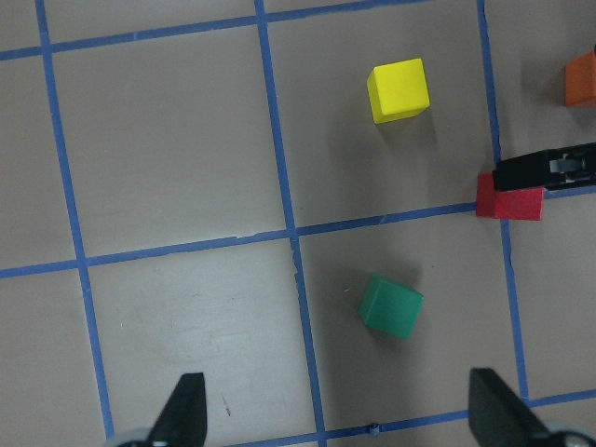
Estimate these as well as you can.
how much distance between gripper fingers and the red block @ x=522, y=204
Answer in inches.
14.3 in
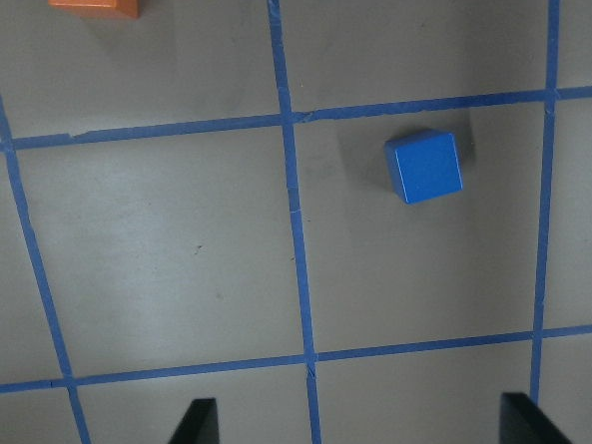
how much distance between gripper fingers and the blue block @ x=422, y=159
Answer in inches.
10.2 in
